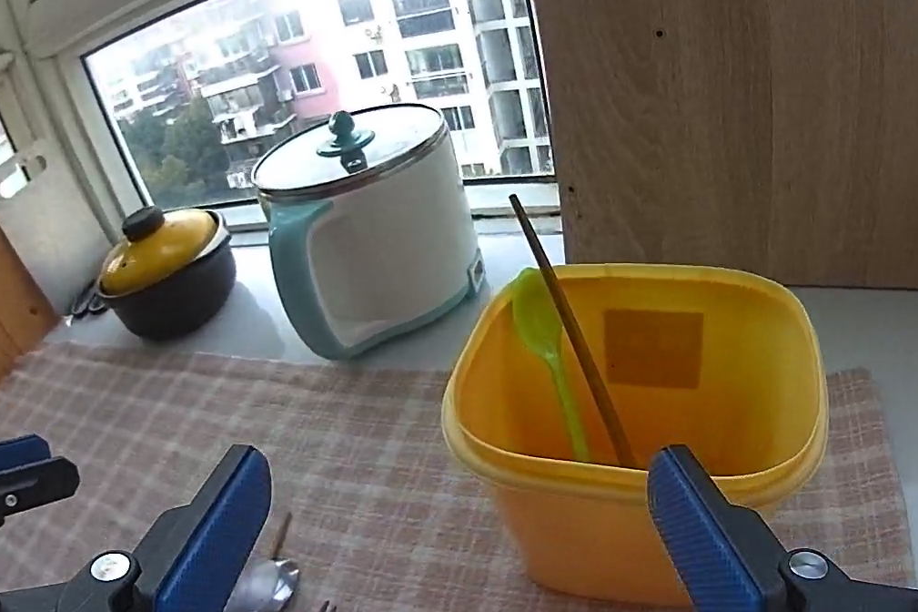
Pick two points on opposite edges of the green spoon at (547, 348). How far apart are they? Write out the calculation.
Actual size ≈ 8.7 cm
Opposite edges: (517, 275), (588, 447)
Apparent size = sqrt((588 - 517)^2 + (447 - 275)^2) = 186 px
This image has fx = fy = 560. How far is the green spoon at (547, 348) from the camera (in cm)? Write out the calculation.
Distance from the camera = focal length * actual size / apparent size = 560 * 8.7 / 186 = 26.2 cm
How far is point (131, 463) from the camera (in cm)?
40.1
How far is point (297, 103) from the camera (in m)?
0.609
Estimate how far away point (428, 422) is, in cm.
38.3
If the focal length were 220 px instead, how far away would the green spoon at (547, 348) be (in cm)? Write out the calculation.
Distance from the camera = focal length * actual size / apparent size = 220 * 8.7 / 186 = 10.3 cm
